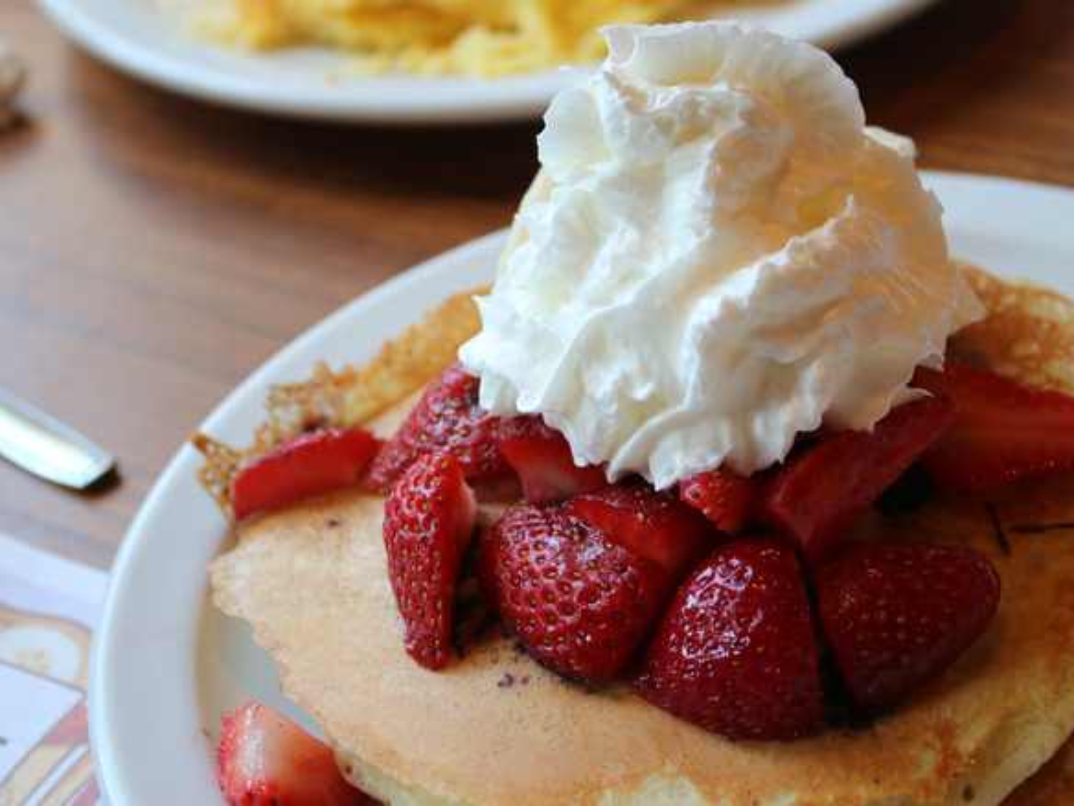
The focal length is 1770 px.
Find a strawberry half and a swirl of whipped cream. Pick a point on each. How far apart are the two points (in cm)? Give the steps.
Strawberry half: at (427, 551), depth ≈ 27.8 cm
Swirl of whipped cream: at (714, 258), depth ≈ 26.4 cm
Offset across the image ≈ 6.3 cm
Depth offset = 27.8 − 26.4 = 1.4 cm
Straight-line distance = √(offset across the image² + depth offset²) = √(6.3² + 1.4²) = 6.5 cm
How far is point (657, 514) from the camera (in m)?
0.267
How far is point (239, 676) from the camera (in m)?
0.308
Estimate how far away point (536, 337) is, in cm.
27.9
